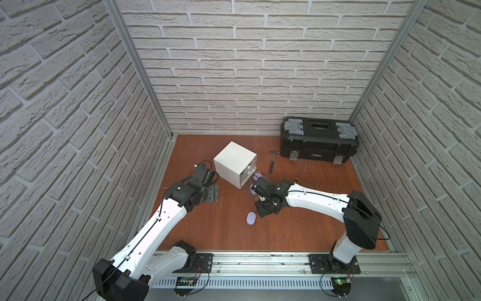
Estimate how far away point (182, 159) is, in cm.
110.2
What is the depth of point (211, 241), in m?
0.813
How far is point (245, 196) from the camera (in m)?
0.947
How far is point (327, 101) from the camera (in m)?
1.064
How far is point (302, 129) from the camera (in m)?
1.012
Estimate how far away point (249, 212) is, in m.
0.871
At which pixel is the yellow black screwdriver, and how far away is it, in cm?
(303, 165), 106.8 cm
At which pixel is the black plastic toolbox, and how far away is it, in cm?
(303, 137), 98.0 cm
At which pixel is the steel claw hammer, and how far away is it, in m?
(274, 152), 1.120 m
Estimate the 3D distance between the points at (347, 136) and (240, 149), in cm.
58.6
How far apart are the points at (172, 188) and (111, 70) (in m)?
0.577
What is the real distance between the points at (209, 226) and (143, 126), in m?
0.619
